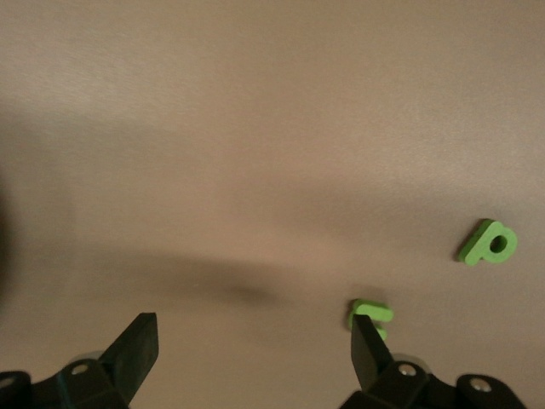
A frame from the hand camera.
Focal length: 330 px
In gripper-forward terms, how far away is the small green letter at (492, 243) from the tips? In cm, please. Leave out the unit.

4.8

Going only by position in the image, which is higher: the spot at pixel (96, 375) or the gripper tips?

the gripper tips

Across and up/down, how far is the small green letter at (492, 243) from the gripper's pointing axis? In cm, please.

14.9 to the right / 3.6 up

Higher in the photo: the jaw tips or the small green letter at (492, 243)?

the small green letter at (492, 243)

